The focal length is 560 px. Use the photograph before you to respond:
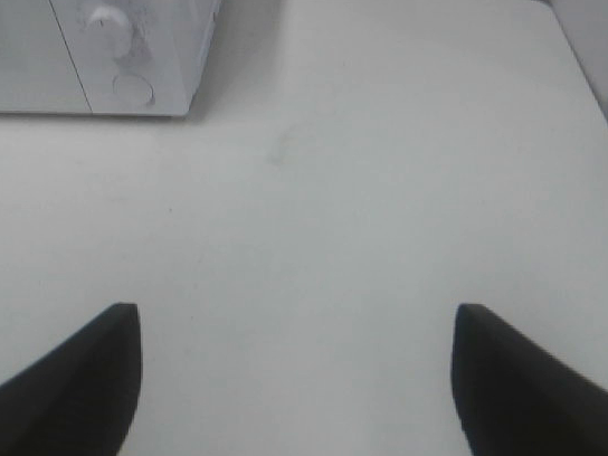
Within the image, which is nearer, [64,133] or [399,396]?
[399,396]

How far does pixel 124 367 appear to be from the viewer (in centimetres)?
10.8

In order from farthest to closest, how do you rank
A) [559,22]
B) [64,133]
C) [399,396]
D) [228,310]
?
[559,22] → [64,133] → [228,310] → [399,396]

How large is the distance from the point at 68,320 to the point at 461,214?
12.37 inches

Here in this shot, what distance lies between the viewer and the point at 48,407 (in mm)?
78

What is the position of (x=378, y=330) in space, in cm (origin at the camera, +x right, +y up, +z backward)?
(5.2, -7.2, -39.8)

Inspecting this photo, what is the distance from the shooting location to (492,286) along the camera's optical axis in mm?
420

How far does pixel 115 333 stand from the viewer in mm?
102

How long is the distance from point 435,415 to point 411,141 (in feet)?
0.84

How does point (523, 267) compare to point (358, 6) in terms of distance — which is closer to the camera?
point (523, 267)

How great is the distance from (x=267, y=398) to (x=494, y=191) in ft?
0.85

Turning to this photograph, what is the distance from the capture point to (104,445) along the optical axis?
0.10 m

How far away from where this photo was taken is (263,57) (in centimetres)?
60.7

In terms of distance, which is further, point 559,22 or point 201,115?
point 559,22

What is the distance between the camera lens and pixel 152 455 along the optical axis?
347mm

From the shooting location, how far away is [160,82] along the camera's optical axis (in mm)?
490

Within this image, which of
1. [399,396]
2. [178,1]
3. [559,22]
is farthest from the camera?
[559,22]

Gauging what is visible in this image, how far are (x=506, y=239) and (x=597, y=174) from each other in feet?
0.39

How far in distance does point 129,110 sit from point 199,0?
0.423 ft

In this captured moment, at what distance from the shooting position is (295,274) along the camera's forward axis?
0.43 meters

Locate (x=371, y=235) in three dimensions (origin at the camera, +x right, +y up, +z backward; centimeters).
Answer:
(5.5, -0.6, -45.1)

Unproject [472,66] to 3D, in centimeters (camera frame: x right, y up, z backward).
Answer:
(18.1, 17.4, -59.6)

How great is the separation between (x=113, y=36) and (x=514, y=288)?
36.4cm
